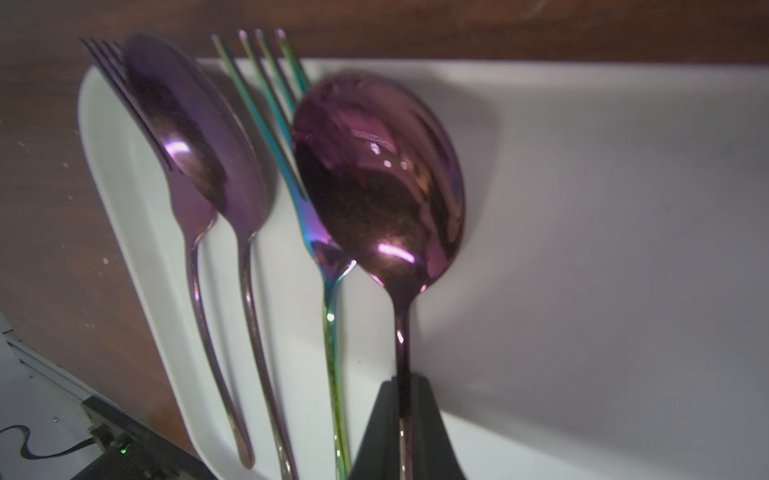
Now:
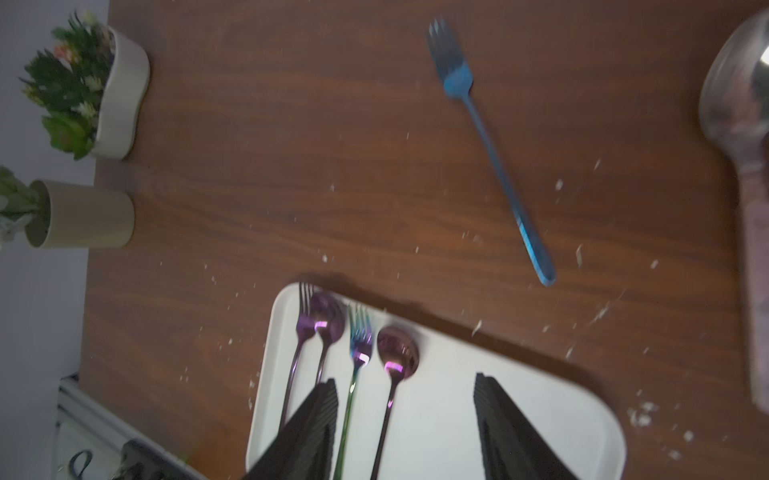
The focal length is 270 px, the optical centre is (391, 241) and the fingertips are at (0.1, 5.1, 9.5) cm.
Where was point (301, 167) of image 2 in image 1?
out of view
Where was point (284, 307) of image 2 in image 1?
[129, 161]
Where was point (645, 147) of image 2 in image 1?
out of view
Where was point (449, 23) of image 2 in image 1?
out of view
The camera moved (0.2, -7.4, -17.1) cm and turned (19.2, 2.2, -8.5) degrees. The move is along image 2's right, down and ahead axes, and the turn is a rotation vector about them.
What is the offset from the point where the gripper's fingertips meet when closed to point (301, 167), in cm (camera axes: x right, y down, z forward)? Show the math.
In image 1: out of view, so can't triangulate
Estimated depth ≈ 28.4 cm
Right of the camera ≈ -9.4 cm
Down from the camera ≈ -7.3 cm
From the fingertips = (right, down, depth) - fingertips = (-9.4, -7.3, 28.4) - (0.1, 5.1, 9.5) = (-9.5, -12.4, 18.9) cm
Between the fingers? no
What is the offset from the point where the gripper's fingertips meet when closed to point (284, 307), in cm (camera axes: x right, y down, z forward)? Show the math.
In image 1: (129, 161)
Lens distortion: small
Without the rotation = (129, 161) rotated by (-19.2, -2.2, 8.5) degrees = (134, 215)
Disparity in x = 134 - 284 = -150 px
Pixels from centre = 134 - 391 = -257 px
Depth = (focal length × move right - pixels from centre × move ahead) / disparity = (270 × 0.2 - (-257) × (-17.1)) / (-150) = (54 - 4394.7) / (-150) = -4340.7 / (-150) = 28.9 cm
Right of the camera ≈ -11.5 cm
Down from the camera ≈ 6.7 cm
From the fingertips = (right, down, depth) - fingertips = (-11.5, 6.7, 28.9) - (0.1, 5.1, 9.5) = (-11.6, 1.6, 19.4) cm
Between the fingers? no
